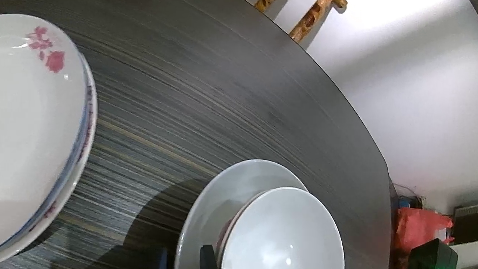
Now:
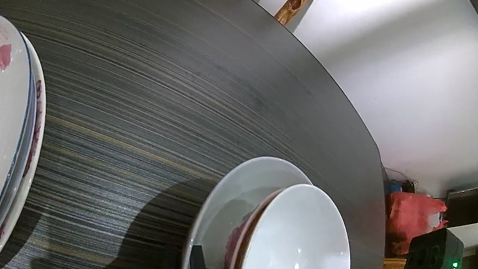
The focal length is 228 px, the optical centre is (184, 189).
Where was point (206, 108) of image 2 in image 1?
[225, 119]
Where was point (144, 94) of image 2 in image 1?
[172, 104]
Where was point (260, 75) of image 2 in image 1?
[274, 92]
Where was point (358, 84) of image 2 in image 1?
[369, 101]
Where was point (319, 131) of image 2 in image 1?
[328, 145]
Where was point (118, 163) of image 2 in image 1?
[149, 161]
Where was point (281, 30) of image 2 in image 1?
[295, 48]
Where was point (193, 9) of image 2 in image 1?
[216, 28]
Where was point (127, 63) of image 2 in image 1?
[158, 76]
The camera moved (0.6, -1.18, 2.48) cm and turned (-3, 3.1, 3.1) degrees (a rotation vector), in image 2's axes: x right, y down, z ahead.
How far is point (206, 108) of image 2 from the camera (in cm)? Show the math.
Match in image 1: (225, 119)
Lens distortion: small
Corrected for the turn = (225, 119) rotated by (3, -3.1, -3.1) degrees = (209, 105)
Parallax in x = 209 - 206 = 3 px, too small to triangulate
Depth by eye ≈ 19.3 cm
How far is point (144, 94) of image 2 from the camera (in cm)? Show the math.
Match in image 1: (172, 104)
Lens distortion: too large to triangulate
Depth by eye ≈ 16.4 cm
